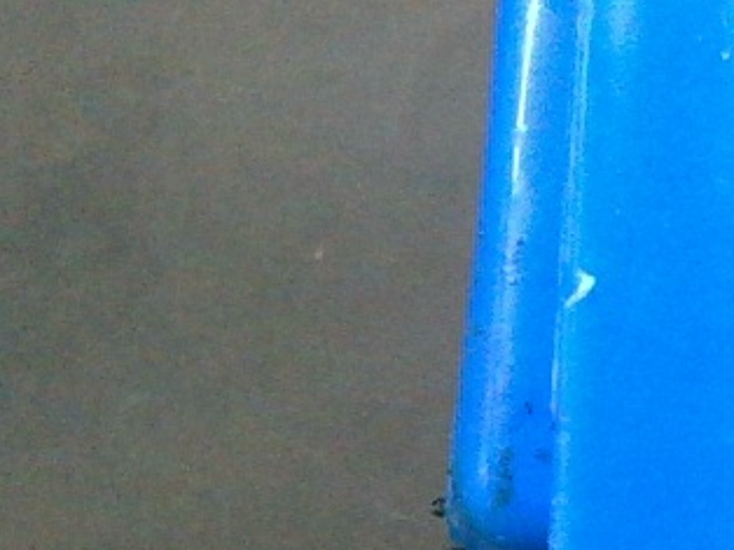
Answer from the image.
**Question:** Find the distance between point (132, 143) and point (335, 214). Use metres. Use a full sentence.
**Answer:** The Euclidean distance from point (132, 143) to point (335, 214) measures 0.128 metres.

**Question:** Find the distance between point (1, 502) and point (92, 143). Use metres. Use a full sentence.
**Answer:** The Euclidean distance from point (1, 502) to point (92, 143) measures 0.229 metres.

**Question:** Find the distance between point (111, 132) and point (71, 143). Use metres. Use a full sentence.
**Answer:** The Euclidean distance from point (111, 132) to point (71, 143) measures 0.022 metres.

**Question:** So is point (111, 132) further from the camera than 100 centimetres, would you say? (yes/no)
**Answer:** no

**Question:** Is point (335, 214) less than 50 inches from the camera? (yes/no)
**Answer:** yes

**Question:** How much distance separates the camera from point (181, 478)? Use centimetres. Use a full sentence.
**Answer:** The camera sees point (181, 478) at a depth of 41.4 centimetres.

